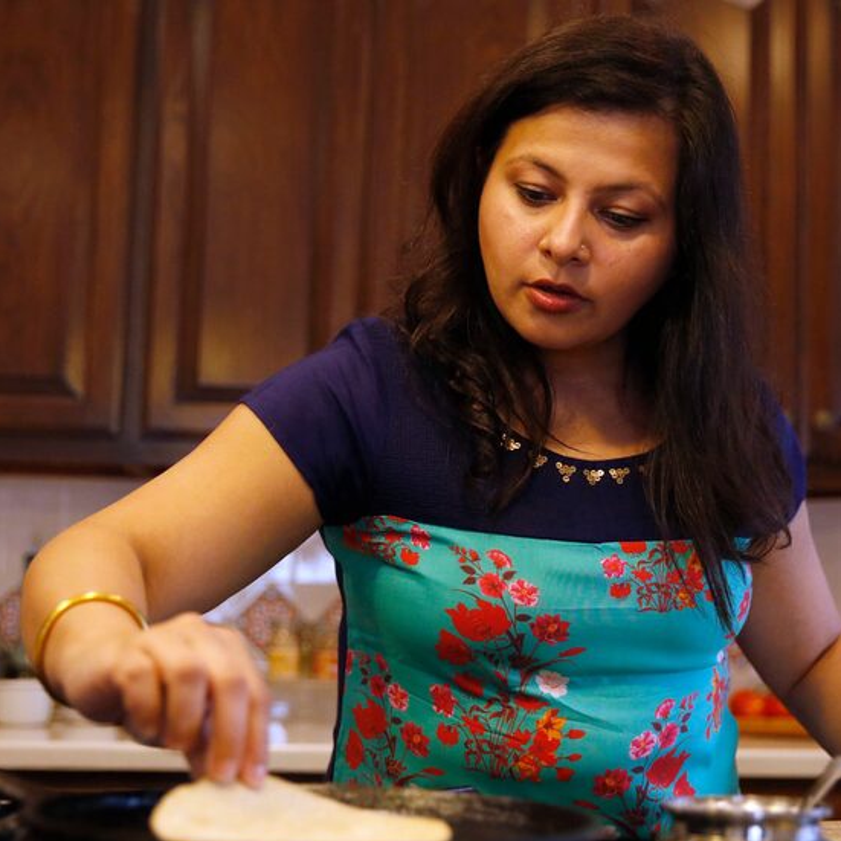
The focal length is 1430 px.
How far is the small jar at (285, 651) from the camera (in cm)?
288.1
